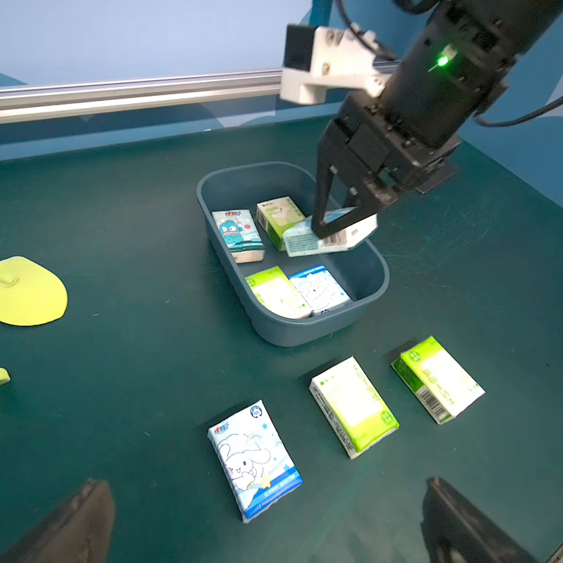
Relative to the jaws and in their own frame, the grey-blue storage box at (231,188) is 4.8 cm left, 2.5 cm up and 38.0 cm forward.
The side offset from the fingertips to the end lime pack at (447,390) works out to 17.5 cm right.
In the gripper's forward direction, the gap from the tips to the end lime pack at (447,390) measures 17.6 cm.
